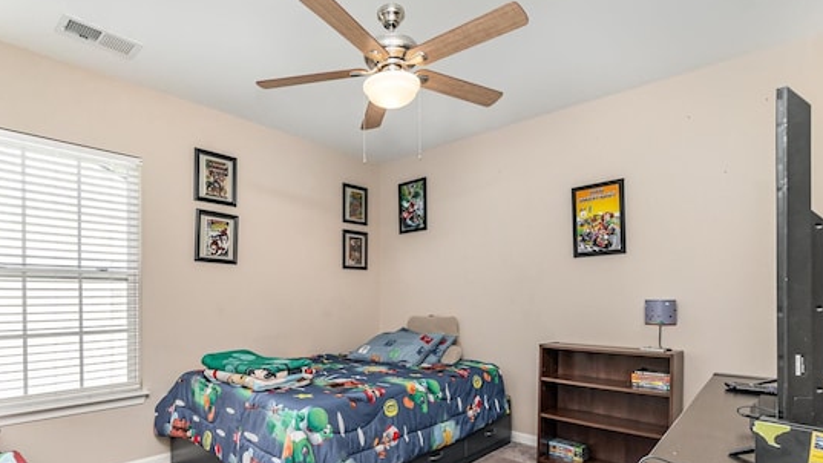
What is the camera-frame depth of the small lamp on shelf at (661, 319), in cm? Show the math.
Opposite edges: (660, 298), (661, 349)
Actual span across the view ≈ 30.7 cm
Span in the image = √((661 − 660)² + (349 − 298)²) = 51 px
Focal length ≈ 470 px
Distance = focal length × actual span ÷ span in the image = 470 × 30.7 ÷ 51 = 282.9 cm
